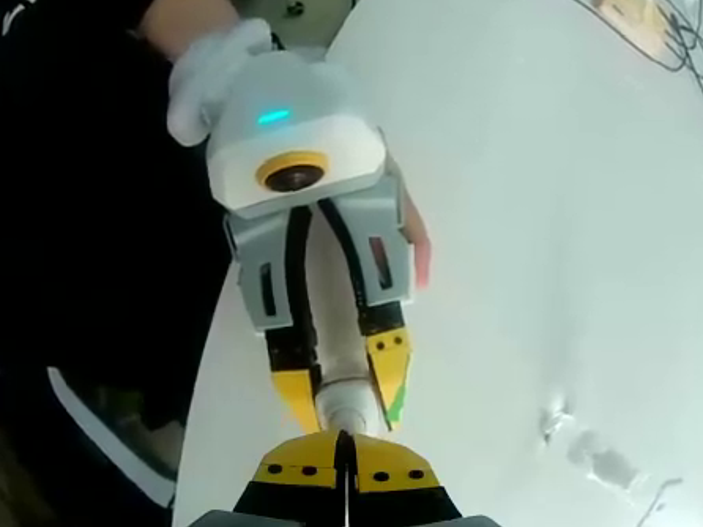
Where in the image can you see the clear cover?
[596, 456]

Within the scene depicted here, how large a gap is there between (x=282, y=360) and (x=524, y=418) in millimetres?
203

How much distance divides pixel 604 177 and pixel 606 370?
0.581 ft

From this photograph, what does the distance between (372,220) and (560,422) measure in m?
0.239

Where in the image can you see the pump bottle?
[336,358]

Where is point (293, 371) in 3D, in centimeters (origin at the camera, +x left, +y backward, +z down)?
(2.8, -15.5, 5.2)

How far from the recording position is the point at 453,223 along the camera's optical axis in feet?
0.777

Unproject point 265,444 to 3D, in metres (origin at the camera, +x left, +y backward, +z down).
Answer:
(0.067, -0.226, 0.138)

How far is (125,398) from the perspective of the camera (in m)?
0.272

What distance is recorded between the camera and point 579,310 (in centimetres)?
23.1

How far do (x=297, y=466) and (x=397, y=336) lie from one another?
0.288ft

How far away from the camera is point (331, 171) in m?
0.124

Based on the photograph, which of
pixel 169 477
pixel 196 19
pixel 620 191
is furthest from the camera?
pixel 169 477

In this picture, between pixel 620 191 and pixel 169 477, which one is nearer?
pixel 620 191

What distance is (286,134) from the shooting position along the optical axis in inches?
3.87

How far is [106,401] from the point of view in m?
0.274

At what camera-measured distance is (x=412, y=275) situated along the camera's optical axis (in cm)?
16.2

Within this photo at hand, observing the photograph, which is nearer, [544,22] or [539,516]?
[539,516]

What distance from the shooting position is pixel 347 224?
0.162m
